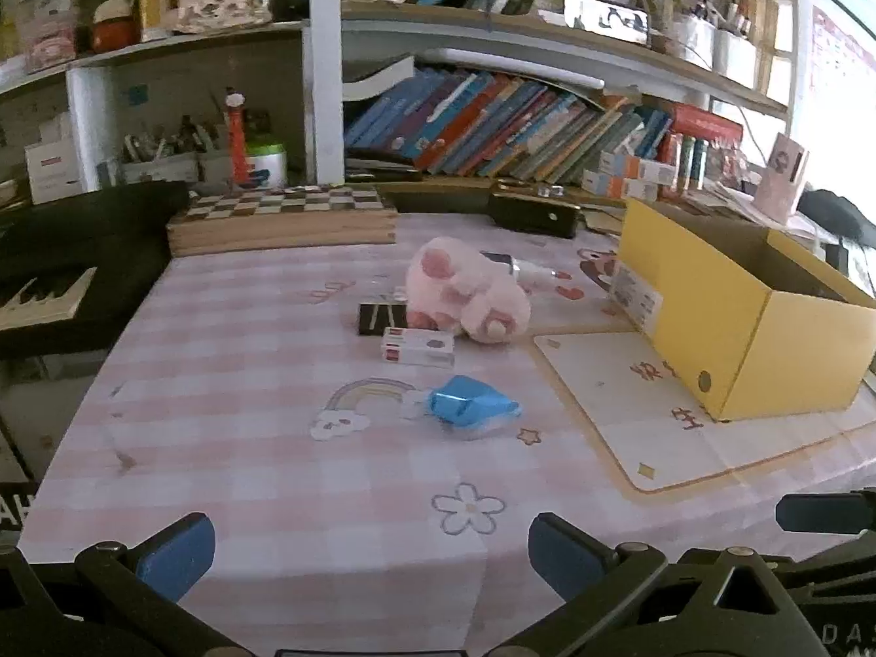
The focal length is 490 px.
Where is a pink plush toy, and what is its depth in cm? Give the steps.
Position in the image: (467, 290)
Endpoints: (407, 276), (529, 305)
Span in the image = √((529 − 407)² + (305 − 276)²) = 125 px
True span ≈ 10.1 cm
Depth = focal length × true span ÷ span in the image = 490 × 10.1 ÷ 125 = 39.6 cm
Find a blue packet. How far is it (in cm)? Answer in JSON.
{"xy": [470, 408], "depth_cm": 29.9}
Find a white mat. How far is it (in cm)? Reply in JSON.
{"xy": [683, 418], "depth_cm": 32.3}
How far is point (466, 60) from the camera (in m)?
0.609
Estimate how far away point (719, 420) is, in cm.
31.6
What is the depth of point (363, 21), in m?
0.610
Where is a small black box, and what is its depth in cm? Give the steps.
Position in the image: (382, 318)
Endpoints: (358, 320), (406, 317)
Span in the image = √((406 − 358)² + (320 − 317)²) = 48 px
True span ≈ 4.0 cm
Depth = focal length × true span ÷ span in the image = 490 × 4.0 ÷ 48 = 40.8 cm
